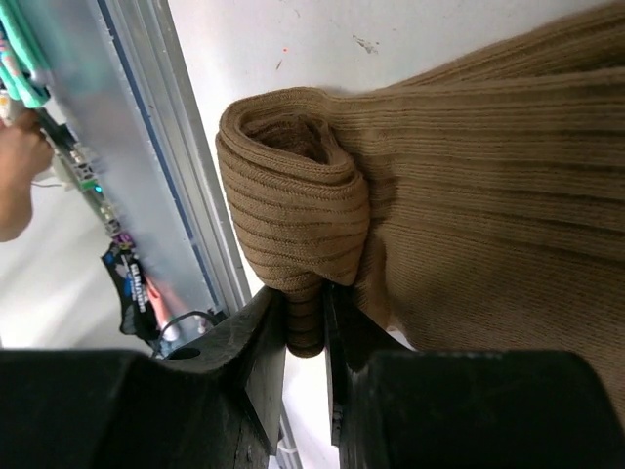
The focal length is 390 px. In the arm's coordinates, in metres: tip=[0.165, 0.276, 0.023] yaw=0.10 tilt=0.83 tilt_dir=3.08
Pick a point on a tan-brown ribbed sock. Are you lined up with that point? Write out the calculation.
Tan-brown ribbed sock: pixel (456, 192)
Going straight down, the gripper lands at: (311, 276)
Error right in the image ≈ 0.046 m
Error up in the image ≈ 0.064 m
Image right, in the arm's axes = (cos(yaw), sin(yaw)) = (cos(0.10), sin(0.10)) = (0.995, 0.100)
Image up, in the arm's axes = (-sin(yaw), cos(yaw)) = (-0.100, 0.995)
Move = error right * image right + error up * image up = 0.046 * (0.995, 0.100) + 0.064 * (-0.100, 0.995) = (0.039, 0.068) m
Goal = tip + move = (0.165, 0.276) + (0.039, 0.068) = (0.204, 0.344) m
Length of the move = sqrt(0.039^2 + 0.068^2) = 0.078 m
Lined up (within 0.02 m)? 0.078 >= 0.02, so no
